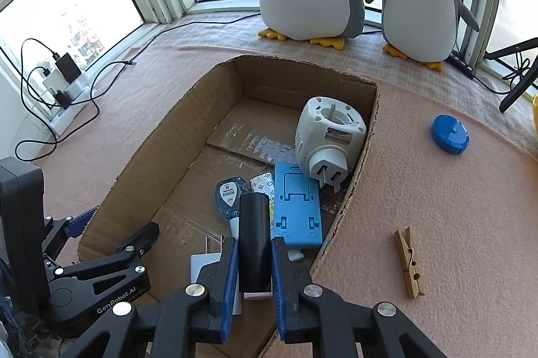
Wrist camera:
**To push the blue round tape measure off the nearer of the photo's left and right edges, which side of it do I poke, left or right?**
left

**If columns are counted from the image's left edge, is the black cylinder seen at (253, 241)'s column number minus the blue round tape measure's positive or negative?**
negative

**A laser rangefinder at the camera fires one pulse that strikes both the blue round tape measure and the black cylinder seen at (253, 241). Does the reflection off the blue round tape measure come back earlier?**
no

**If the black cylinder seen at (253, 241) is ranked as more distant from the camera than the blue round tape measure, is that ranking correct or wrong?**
wrong

